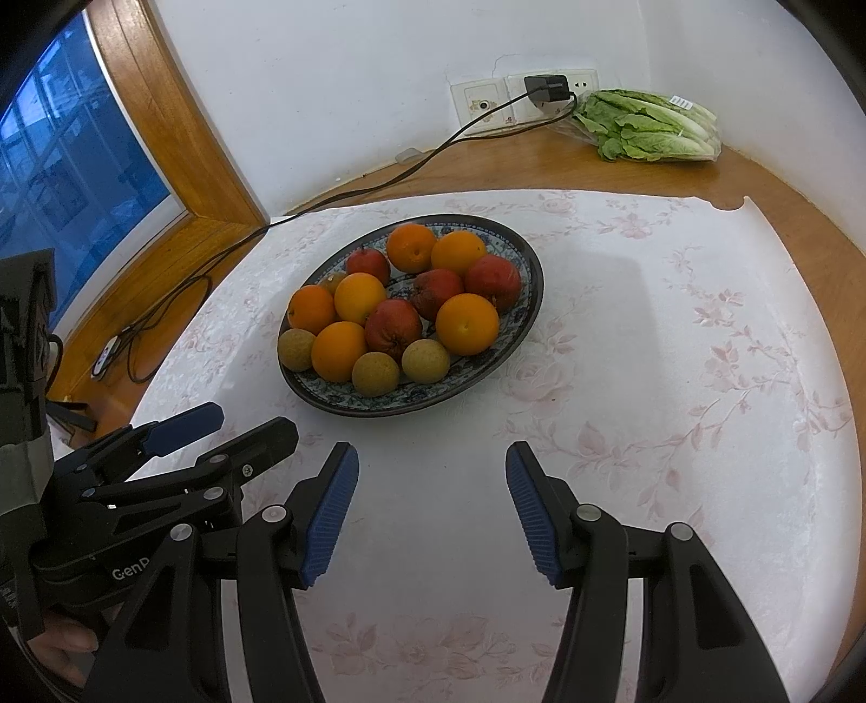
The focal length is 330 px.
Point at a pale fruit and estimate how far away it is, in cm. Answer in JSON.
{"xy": [425, 359], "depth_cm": 15.9}
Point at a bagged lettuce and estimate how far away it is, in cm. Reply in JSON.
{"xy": [638, 125], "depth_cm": 26.3}
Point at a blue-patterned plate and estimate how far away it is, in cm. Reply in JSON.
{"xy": [338, 399], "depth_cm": 17.3}
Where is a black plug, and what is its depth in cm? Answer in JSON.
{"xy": [545, 88], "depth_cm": 31.8}
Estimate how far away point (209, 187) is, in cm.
35.2
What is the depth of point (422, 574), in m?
0.122
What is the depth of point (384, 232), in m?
0.258
